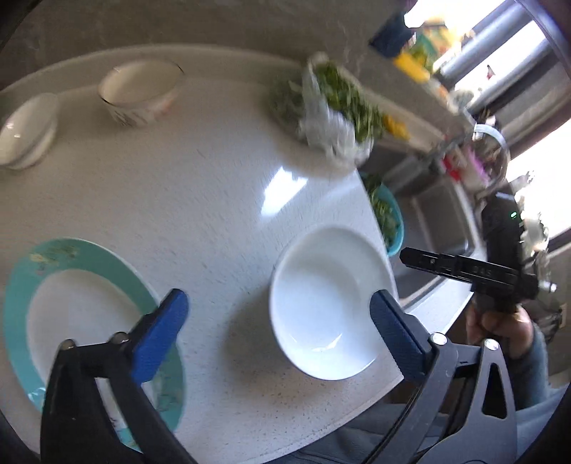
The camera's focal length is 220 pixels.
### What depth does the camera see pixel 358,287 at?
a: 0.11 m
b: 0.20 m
b

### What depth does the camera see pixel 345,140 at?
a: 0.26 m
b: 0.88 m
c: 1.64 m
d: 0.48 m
a

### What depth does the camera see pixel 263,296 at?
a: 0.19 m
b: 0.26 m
a

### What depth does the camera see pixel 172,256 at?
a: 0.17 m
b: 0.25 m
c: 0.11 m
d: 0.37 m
a

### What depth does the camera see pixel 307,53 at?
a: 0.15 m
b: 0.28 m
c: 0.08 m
b

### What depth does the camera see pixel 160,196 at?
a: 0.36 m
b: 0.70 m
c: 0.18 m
c

